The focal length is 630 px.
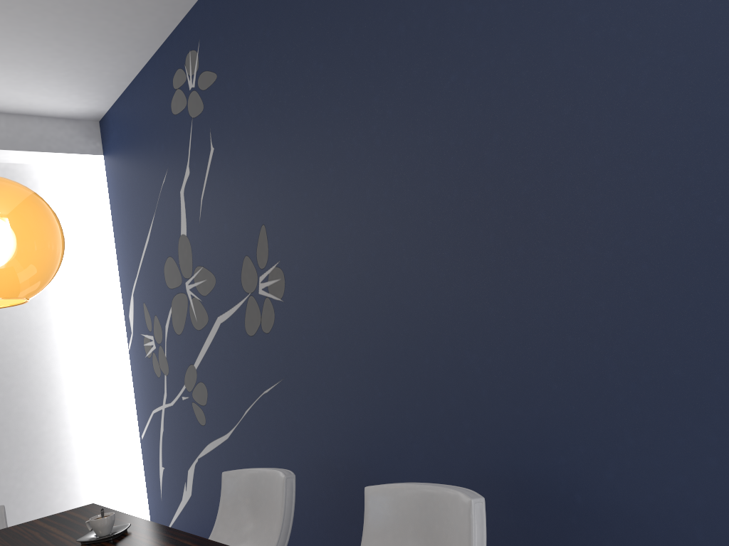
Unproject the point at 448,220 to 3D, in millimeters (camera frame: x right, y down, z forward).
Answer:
(319, -200, 2386)

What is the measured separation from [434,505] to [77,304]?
4.22 m

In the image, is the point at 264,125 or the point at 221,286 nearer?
the point at 264,125

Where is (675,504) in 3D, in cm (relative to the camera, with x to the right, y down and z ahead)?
(88, 66, 179)

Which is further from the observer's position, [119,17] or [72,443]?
[72,443]

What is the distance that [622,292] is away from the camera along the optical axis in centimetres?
187

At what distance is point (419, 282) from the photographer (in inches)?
99.4

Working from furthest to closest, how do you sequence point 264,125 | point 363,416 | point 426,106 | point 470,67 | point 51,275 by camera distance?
1. point 264,125
2. point 363,416
3. point 426,106
4. point 470,67
5. point 51,275

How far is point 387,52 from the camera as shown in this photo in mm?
2585

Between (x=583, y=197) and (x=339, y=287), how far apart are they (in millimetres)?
1299

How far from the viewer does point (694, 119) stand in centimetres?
169

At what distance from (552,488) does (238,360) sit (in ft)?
6.99

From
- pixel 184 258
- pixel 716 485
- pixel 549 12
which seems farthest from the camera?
pixel 184 258

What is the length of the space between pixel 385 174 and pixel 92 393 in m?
3.75

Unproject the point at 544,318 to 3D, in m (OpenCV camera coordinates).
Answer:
(0.60, 0.15, 2.09)

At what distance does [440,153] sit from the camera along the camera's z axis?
7.86 feet

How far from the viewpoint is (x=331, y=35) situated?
113 inches

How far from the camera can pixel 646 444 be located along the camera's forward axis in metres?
1.85

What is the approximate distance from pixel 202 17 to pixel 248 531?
291cm

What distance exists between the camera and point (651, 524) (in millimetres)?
1851

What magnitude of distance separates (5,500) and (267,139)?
3503mm

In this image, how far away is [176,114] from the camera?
417cm

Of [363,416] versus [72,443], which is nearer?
[363,416]
